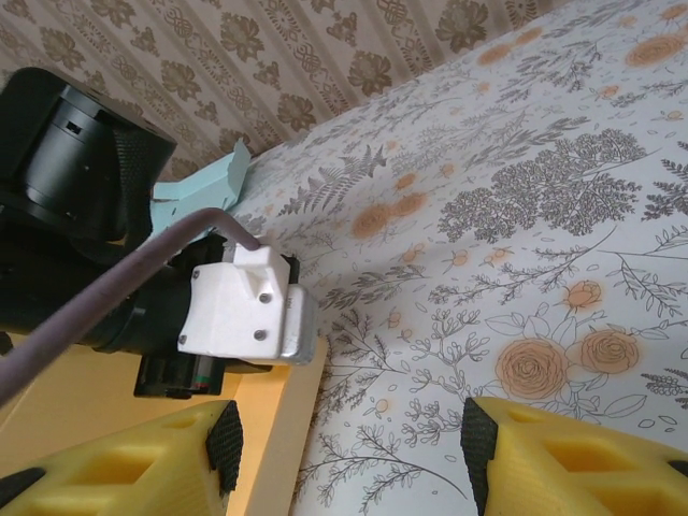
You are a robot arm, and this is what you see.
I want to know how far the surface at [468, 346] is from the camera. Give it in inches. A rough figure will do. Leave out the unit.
11
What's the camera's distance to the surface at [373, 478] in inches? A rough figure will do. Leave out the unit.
10
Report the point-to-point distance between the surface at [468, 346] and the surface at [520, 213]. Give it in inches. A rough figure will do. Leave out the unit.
5
